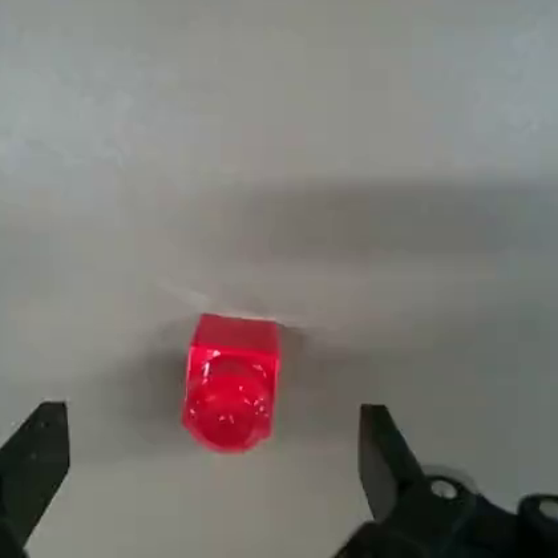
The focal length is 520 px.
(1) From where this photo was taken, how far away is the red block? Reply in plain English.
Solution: The camera's distance to the red block comes out to 16.3 cm.
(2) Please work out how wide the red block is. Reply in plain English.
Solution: The red block measures 2.9 cm across.
